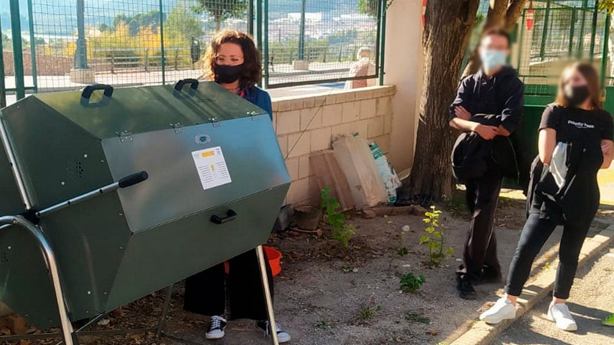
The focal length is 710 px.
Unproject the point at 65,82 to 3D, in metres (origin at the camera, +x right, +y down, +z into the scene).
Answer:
(-1.74, -0.65, 5.03)

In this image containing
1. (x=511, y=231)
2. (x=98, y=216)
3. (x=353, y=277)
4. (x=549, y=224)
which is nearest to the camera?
(x=98, y=216)

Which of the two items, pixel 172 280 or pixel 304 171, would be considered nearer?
pixel 172 280

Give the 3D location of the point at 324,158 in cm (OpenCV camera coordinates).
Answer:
(18, -15, 757)

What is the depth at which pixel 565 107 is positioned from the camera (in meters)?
3.88

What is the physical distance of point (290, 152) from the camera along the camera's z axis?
279 inches

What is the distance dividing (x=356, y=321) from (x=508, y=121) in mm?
1670

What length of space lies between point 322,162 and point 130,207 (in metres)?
5.06

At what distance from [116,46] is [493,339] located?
11.3ft

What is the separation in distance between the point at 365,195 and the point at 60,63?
367 cm

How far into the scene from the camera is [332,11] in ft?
28.0

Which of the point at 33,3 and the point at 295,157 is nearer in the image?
the point at 33,3

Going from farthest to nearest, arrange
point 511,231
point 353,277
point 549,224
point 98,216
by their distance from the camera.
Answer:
point 511,231, point 353,277, point 549,224, point 98,216

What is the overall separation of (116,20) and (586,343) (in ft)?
13.1

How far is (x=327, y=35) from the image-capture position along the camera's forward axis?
27.9 ft

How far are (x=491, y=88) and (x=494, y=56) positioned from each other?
5.69 ft

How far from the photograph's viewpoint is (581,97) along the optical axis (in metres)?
3.25

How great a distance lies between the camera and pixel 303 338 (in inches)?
176

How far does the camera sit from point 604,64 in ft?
10.6

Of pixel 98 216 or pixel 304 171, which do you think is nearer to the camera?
pixel 98 216

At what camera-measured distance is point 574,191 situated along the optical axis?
447 cm

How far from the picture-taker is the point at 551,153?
438 cm

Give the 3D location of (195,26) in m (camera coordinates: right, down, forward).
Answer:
(-1.00, -1.29, 6.33)
